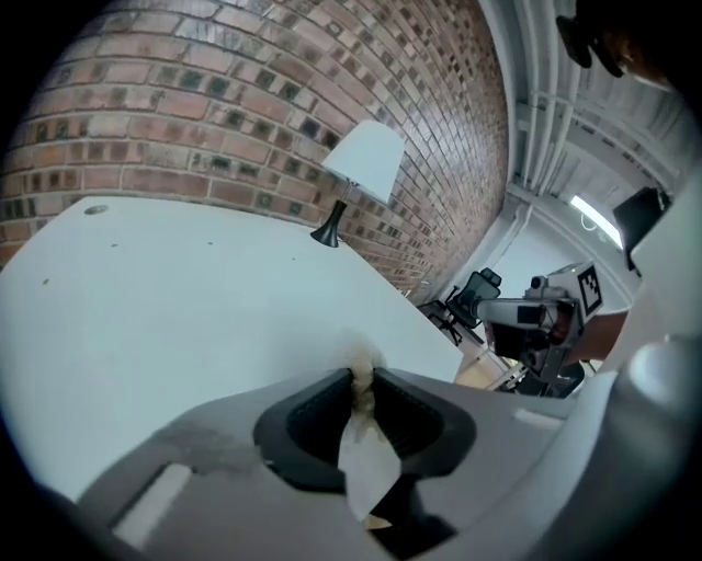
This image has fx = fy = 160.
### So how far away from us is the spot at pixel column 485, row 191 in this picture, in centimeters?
133.0 cm

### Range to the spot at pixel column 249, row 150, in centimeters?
30.4 cm

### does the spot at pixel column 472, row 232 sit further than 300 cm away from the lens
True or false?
False

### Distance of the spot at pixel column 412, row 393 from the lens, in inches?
2.7 in

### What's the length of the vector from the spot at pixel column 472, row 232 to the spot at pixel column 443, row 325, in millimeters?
1450 mm

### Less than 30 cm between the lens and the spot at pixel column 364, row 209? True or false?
False

